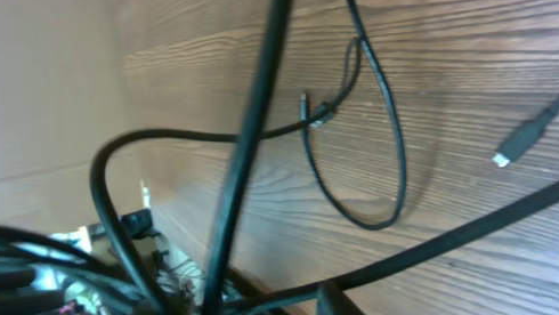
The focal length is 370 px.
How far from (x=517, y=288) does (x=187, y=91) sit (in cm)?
49.5

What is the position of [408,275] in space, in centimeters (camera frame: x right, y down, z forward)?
(10.9, 10.0, 31.7)

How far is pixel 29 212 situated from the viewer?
30.39 inches

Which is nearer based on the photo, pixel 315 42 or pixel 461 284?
pixel 461 284

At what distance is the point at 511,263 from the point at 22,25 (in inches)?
35.05

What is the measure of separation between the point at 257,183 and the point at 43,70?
23.12 inches

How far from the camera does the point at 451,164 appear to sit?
0.266m

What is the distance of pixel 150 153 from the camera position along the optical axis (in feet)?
2.714

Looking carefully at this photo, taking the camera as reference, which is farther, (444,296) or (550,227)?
(444,296)

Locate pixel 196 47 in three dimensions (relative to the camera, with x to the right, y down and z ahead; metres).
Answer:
(-0.120, -0.159, 0.531)

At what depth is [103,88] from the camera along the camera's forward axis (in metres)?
0.829

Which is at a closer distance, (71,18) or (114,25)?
(71,18)

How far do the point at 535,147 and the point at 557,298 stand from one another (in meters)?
0.093

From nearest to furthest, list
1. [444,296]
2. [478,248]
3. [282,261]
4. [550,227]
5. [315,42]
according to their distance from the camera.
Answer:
[550,227]
[478,248]
[444,296]
[315,42]
[282,261]

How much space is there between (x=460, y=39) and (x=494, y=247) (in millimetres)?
139

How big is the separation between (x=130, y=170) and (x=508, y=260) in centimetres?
82.5

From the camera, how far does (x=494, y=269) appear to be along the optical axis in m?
0.258

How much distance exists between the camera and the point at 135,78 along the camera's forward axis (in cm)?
79.8

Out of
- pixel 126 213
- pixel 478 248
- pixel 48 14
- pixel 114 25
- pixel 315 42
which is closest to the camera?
pixel 478 248

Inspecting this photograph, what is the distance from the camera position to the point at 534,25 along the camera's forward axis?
210mm

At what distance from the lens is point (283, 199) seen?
0.441m

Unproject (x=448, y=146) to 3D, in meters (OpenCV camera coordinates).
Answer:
(0.117, -0.007, 0.264)

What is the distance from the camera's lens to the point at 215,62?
0.497 meters
